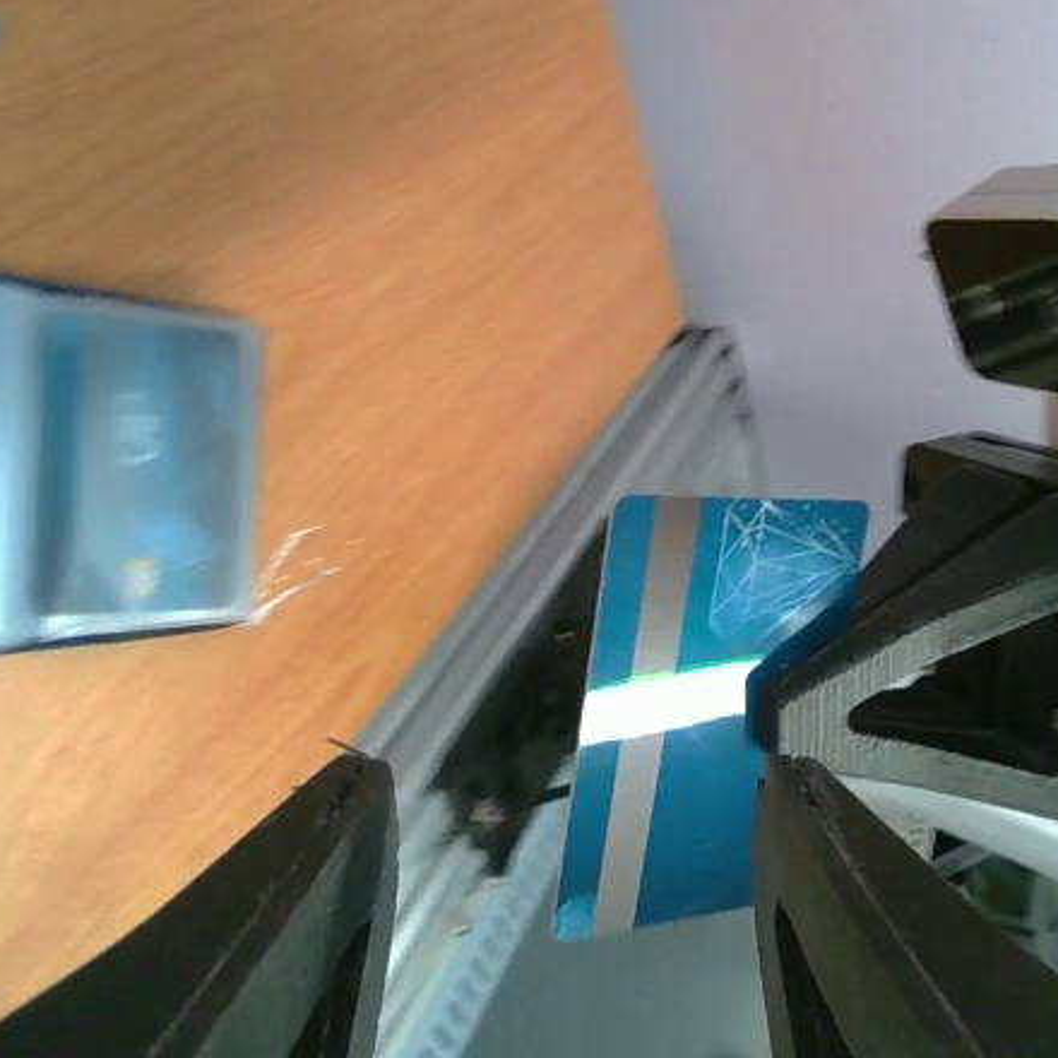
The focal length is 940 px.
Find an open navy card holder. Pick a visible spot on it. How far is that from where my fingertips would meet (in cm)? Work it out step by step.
Where the fingertips would meet: pixel (575, 807), depth ≈ 9.5 cm
Open navy card holder: pixel (25, 482), depth ≈ 24.8 cm
Forward = object depth - fingertip depth = 24.8 - 9.5 = 15.3 cm
Right of the fingertips ≈ -14.5 cm
Down from the fingertips ≈ -3.2 cm
Straight-line distance = sqrt(forward^2 + right^2 + down^2) = sqrt(15.3^2 + (-14.5)^2 + (-3.2)^2) = 21.3 cm
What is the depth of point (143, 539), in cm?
27.6
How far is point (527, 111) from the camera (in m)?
0.471
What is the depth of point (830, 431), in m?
0.713
